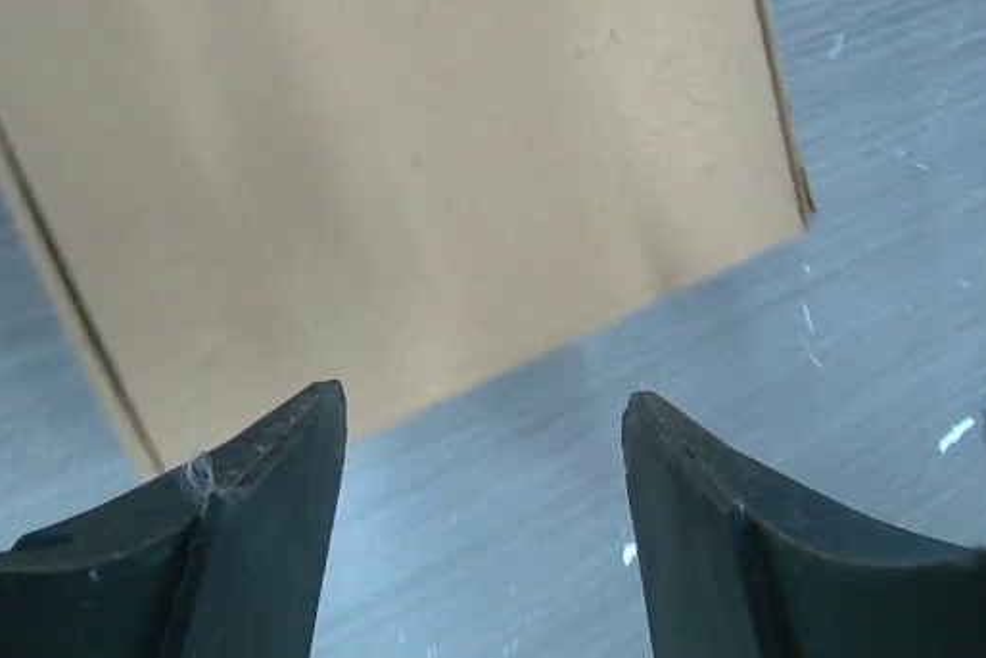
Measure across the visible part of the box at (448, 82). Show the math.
Real span ≈ 25.3 cm
Endpoints: (1, 182), (767, 12)
Apparent span = √((767 − 1)² + (182 − 12)²) = 785 px
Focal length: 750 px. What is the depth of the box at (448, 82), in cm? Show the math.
Distance from the camera = focal length × real span ÷ apparent span = 750 × 25.3 ÷ 785 = 24.2 cm
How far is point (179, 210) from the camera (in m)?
0.205
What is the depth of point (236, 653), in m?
0.087
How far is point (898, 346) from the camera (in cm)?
42.0
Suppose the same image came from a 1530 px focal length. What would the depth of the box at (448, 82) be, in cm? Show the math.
Distance from the camera = focal length × real span ÷ apparent span = 1530 × 25.3 ÷ 785 = 49.3 cm
